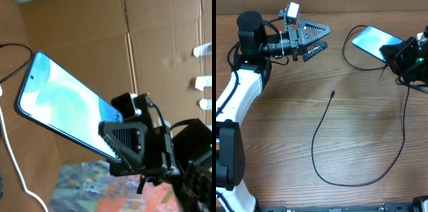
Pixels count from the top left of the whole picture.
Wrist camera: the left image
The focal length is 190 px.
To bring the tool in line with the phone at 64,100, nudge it left.
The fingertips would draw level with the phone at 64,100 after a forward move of 0.115 meters.
